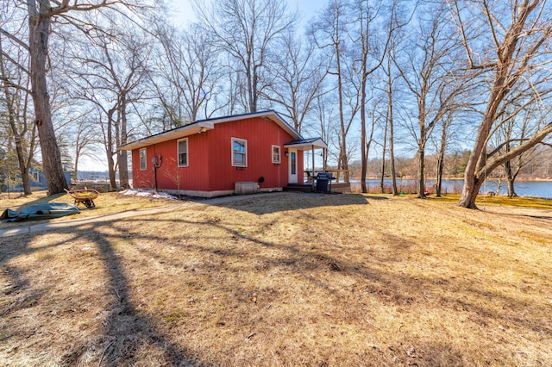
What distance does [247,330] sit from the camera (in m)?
1.68

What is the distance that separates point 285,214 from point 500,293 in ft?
12.8

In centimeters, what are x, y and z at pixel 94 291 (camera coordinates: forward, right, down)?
(218, -187, 111)

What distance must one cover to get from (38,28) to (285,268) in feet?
48.4

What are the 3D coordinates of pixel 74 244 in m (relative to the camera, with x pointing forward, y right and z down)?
(3.51, -3.34, 1.01)

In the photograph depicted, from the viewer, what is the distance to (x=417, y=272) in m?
2.72

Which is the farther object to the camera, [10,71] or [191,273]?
[10,71]

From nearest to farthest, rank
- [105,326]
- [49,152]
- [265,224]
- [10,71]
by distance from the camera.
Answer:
[105,326]
[265,224]
[49,152]
[10,71]

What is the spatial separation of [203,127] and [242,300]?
6.85 m

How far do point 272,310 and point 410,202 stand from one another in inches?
302

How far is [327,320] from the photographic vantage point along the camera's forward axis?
1.80 m

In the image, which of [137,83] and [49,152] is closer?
[49,152]

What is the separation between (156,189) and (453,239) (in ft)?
39.5

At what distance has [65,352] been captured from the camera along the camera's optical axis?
1.42m

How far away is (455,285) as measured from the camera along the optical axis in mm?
2422

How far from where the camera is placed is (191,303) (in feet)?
6.59

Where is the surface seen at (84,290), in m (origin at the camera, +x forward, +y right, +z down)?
(2.19, -1.99, 1.11)

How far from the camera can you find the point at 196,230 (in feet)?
13.6

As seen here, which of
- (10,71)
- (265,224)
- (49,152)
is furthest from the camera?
(10,71)

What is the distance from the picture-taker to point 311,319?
5.97 feet

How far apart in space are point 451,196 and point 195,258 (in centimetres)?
2017

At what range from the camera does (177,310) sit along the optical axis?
1901mm

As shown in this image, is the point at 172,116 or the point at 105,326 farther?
the point at 172,116
